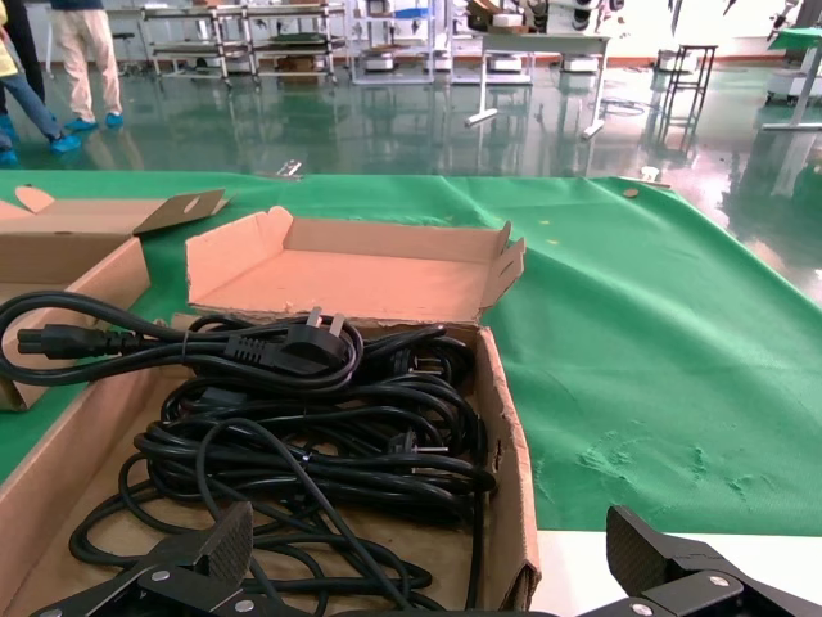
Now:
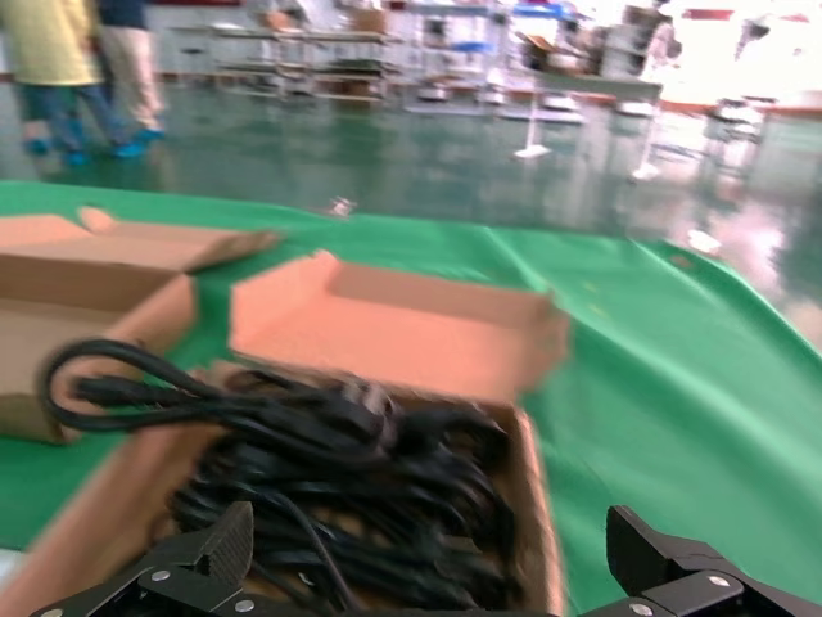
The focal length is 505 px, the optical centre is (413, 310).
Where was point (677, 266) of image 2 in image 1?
[627, 197]
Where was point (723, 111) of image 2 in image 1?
[667, 63]
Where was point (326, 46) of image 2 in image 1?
[267, 22]
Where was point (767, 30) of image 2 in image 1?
out of view
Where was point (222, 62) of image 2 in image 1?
[158, 45]
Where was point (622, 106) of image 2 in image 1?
[570, 64]
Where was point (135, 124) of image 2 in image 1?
[70, 115]
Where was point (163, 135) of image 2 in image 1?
[99, 126]
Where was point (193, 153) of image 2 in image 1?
[137, 142]
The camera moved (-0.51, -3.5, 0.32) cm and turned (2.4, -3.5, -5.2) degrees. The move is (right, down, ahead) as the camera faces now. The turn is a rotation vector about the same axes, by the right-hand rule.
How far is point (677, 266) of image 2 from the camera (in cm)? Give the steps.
In image 1: (627, 197)
Lens distortion: small
Corrected for the turn = (627, 197) rotated by (-2.4, 3.5, 5.2) degrees = (671, 238)
Shift in y = 238 - 266 = -28 px
Pixels from centre = 238 - 310 = -72 px
Depth = (focal length * move down - pixels from centre * move ahead) / shift = (505 * (-3.5) - (-72) * 0.32) / (-28) = (-1767.5 - (-23.04)) / (-28) = -1744.46 / (-28) = 62.3 cm
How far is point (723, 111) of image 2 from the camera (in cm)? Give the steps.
In image 1: (667, 63)
Lens distortion: small
Corrected for the turn = (667, 63) rotated by (-2.4, 3.5, 5.2) degrees = (723, 106)
Shift in y = 106 - 111 = -5 px, too small to triangulate
Depth: about 363.4 cm
